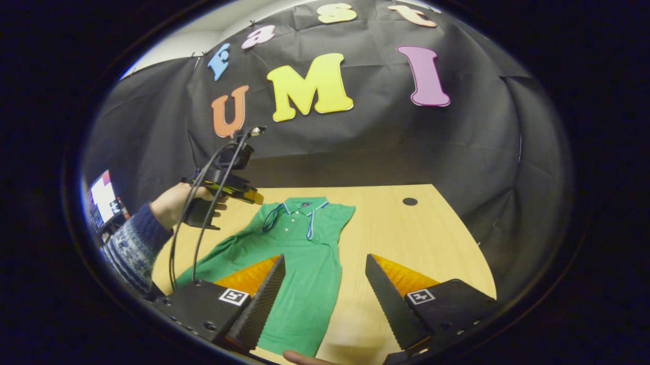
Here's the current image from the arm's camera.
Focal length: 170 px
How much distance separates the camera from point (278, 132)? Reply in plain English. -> Point (278, 132) has a depth from the camera of 66.8 cm.
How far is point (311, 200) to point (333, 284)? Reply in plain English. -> Straight-line distance, point (311, 200) to point (333, 284): 39.4 cm.
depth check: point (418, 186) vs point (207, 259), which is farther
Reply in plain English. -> Of the two, point (418, 186) and point (207, 259), the farther is point (418, 186).
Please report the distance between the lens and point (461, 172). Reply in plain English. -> The camera sees point (461, 172) at a depth of 49.6 cm.
